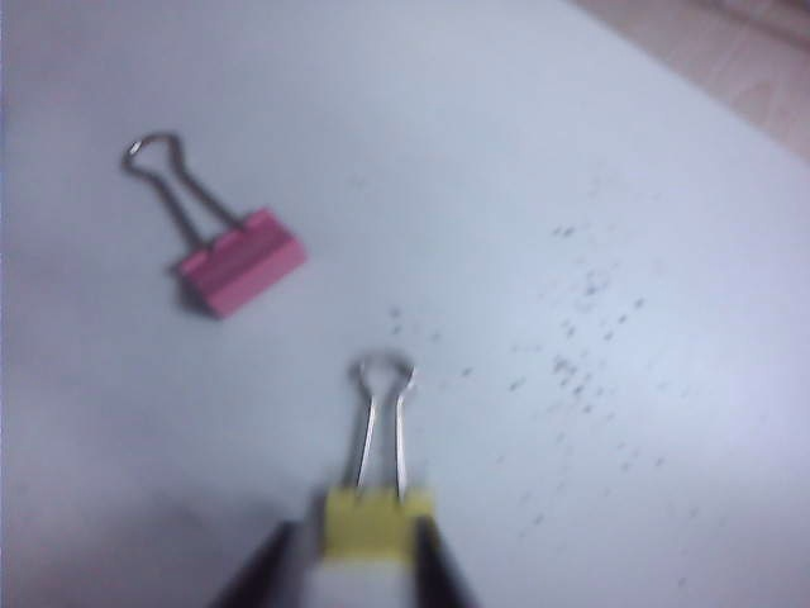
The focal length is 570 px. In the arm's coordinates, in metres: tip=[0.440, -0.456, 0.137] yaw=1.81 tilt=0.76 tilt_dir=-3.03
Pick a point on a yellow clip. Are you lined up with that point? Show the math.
Yellow clip: at (377, 521)
Where the gripper would land if lowered straight down: (355, 512)
Gap right in the picture ≈ 0.005 m
Gap up in the picture ≈ -0.002 m
Picture right, in the arm's axes = (cos(yaw), sin(yaw)) = (cos(1.81), sin(1.81)) = (-0.237, 0.972)
Picture up, in the arm's axes = (-sin(yaw), cos(yaw)) = (-0.972, -0.237)
Move = gap right × picture right + gap up × picture up = 0.005 × (-0.237, 0.972) + (-0.002) × (-0.972, -0.237) = (0.001, 0.005) m
New position = tip + move = (0.440, -0.456) + (0.001, 0.005) = (0.441, -0.451) m
Length of the move = √(0.001² + 0.005²) = 0.005 m
Lined up (within 0.02 m)? 0.005 < 0.02, so yes
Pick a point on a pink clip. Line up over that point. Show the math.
Pink clip: at (237, 261)
Where the gripper would land if lowered straight down: (355, 512)
Gap right in the picture ≈ -0.031 m
Gap up in the picture ≈ 0.056 m
Picture right, in the arm's axes = (cos(yaw), sin(yaw)) = (cos(1.81), sin(1.81)) = (-0.237, 0.972)
Picture up, in the arm's axes = (-sin(yaw), cos(yaw)) = (-0.972, -0.237)
Move = gap right × picture right + gap up × picture up = -0.031 × (-0.237, 0.972) + 0.056 × (-0.972, -0.237) = (-0.047, -0.043) m
New position = tip + move = (0.440, -0.456) + (-0.047, -0.043) = (0.393, -0.499) m
Length of the move = √((-0.047)² + (-0.043)²) = 0.064 m
Lined up before moving (within 0.02 m)? 0.064 ≥ 0.02, so no
